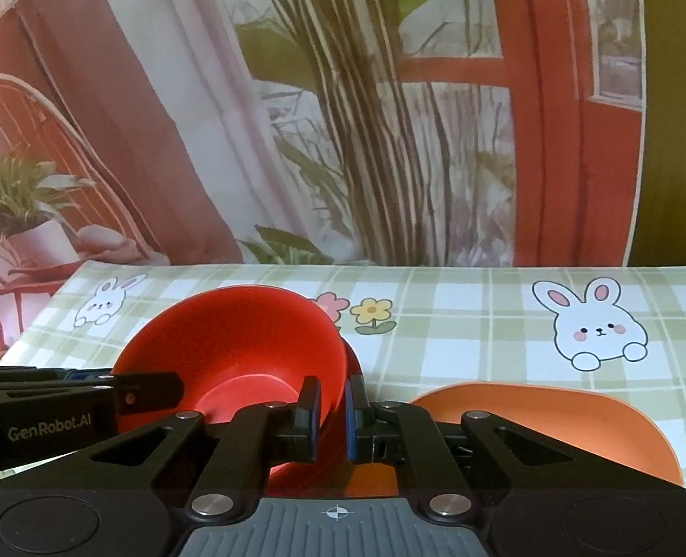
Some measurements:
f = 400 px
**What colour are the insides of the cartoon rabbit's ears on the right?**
The insides of its ears are pink.

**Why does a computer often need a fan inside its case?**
A fan moves hot air away so the components don't overheat.

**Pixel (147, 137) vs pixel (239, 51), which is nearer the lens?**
pixel (239, 51)

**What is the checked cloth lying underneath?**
The bowls

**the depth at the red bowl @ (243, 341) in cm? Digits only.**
19.7

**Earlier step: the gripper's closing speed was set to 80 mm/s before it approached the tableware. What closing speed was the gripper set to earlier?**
The gripper's closing speed was set to 80 mm/s.

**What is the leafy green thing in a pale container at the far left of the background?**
A potted plant

